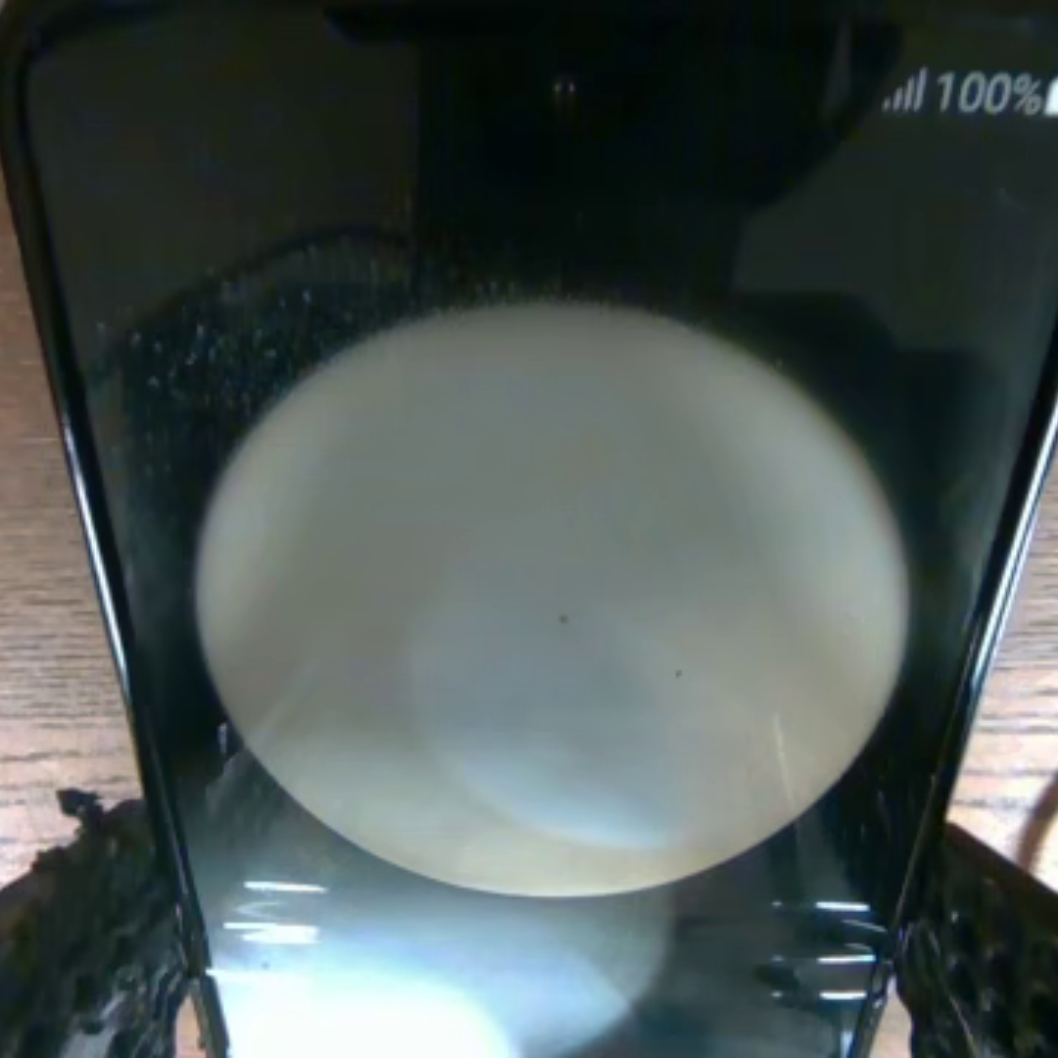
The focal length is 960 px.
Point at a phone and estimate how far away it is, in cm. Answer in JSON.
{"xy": [809, 186], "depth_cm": 6.0}
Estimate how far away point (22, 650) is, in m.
0.187
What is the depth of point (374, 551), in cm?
7.1
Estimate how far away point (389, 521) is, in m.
0.070
